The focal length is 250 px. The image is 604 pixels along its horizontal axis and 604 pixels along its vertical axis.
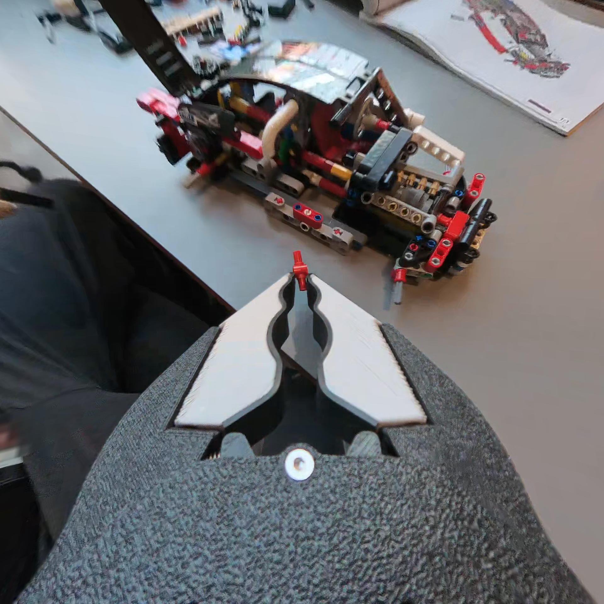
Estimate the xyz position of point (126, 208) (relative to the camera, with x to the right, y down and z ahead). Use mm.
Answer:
(-138, -74, 199)

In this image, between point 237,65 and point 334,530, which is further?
point 237,65

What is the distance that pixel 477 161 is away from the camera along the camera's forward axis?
0.222m

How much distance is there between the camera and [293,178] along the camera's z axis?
0.645 feet

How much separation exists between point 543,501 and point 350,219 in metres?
0.192

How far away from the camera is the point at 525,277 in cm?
17.9

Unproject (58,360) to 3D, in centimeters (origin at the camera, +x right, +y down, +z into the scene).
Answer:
(-28.2, 6.8, 29.4)

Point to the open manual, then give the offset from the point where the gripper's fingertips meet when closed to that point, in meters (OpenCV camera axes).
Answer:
(506,55), offset (0.225, -0.256, 0.125)

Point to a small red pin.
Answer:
[299,269]

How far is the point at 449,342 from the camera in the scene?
0.161 m

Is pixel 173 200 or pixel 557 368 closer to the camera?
pixel 557 368

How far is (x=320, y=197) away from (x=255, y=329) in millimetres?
150

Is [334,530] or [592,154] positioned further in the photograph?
[592,154]

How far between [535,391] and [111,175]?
34.3cm

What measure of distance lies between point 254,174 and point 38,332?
31.5 centimetres

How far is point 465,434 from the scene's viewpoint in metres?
0.061

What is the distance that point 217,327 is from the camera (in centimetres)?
9.3

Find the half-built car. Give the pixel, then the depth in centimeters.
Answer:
[327,157], 19.3 centimeters

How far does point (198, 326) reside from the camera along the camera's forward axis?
1.393 ft

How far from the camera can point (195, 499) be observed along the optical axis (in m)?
0.047
